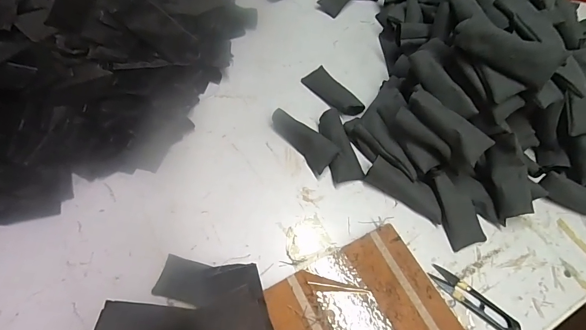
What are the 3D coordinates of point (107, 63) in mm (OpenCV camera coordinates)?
(-253, -139, 481)

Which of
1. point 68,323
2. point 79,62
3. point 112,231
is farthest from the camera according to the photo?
point 79,62

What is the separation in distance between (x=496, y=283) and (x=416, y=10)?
1.357 feet

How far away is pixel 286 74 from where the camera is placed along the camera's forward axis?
554 mm

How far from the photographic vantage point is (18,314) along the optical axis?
1.234 feet

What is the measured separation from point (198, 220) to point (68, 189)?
0.169 m

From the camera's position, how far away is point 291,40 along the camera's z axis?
0.591 metres

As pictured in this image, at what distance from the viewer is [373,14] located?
62.9 centimetres

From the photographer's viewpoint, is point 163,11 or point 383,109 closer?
point 383,109

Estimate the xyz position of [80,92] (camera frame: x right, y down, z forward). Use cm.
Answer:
(-27.7, -9.5, 46.2)

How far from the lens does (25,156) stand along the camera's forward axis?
43.7 cm

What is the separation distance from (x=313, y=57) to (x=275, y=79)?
0.080m

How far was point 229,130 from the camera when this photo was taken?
1.631 ft

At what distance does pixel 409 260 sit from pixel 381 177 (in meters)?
0.107

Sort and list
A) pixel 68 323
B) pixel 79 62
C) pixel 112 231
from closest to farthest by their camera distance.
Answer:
pixel 68 323 < pixel 112 231 < pixel 79 62

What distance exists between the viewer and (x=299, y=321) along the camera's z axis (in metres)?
0.360

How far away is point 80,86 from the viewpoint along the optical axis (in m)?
0.463

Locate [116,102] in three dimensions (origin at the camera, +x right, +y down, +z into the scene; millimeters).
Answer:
(-234, -83, 467)

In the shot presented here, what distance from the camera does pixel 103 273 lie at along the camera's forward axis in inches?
15.60

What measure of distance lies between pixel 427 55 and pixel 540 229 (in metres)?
0.257

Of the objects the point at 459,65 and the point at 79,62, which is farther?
the point at 79,62

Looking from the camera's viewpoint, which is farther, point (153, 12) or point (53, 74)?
point (153, 12)

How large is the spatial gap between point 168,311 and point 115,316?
5.4 cm
